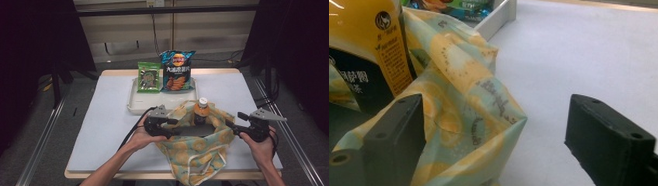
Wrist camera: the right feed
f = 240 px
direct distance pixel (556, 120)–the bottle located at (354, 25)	17.8 cm
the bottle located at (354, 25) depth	12.6 cm
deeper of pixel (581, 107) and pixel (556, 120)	pixel (556, 120)
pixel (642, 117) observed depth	22.1 cm
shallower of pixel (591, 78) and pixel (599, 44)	pixel (591, 78)
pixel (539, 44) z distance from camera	31.2 cm
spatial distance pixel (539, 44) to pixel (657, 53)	13.3 cm
